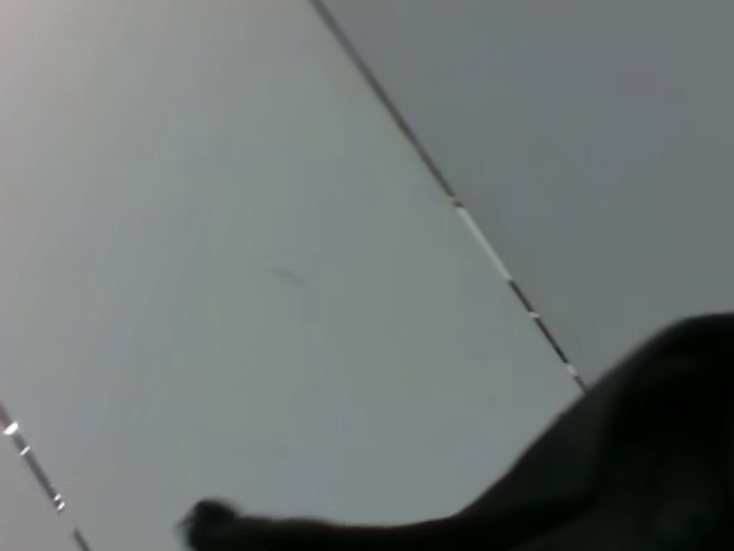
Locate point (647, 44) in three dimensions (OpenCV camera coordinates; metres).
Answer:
(0.178, -0.147, 0.670)

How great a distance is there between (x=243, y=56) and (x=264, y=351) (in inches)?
10.61

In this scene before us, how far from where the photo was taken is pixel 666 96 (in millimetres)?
677

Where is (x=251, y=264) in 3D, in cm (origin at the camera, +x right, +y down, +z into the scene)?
(-9.6, -0.9, 88.7)

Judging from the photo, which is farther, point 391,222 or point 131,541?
point 391,222

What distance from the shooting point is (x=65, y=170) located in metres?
0.88

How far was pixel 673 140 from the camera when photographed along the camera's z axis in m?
0.69

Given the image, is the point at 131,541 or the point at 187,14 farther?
the point at 187,14

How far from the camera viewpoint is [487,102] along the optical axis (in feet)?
2.76

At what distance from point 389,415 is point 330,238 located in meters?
0.16

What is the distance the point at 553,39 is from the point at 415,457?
1.161ft

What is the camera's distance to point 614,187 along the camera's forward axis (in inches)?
30.04

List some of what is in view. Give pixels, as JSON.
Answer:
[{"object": "black fabric", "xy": [626, 454]}]

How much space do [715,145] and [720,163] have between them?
1.2 cm

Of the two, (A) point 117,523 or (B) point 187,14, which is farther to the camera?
(B) point 187,14

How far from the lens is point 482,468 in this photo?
2.893ft

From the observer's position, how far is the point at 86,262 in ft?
2.81

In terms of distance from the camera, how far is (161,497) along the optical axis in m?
0.81
